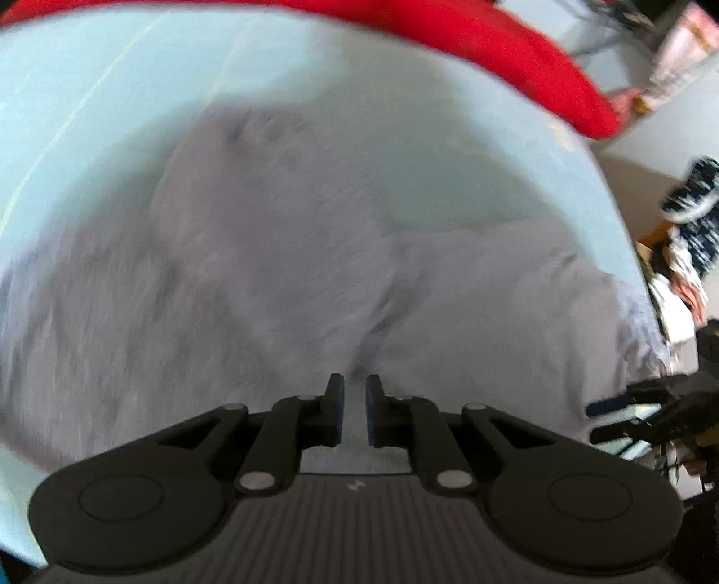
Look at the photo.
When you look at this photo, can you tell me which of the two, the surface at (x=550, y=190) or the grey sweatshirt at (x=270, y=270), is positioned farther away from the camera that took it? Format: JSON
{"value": "surface at (x=550, y=190)"}
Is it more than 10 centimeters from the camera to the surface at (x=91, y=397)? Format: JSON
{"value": true}
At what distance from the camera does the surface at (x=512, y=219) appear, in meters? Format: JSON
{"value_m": 0.401}
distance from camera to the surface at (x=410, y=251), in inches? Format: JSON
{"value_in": 11.8}
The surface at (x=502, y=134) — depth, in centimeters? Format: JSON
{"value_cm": 49.2}
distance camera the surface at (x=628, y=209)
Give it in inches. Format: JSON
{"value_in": 51.0}
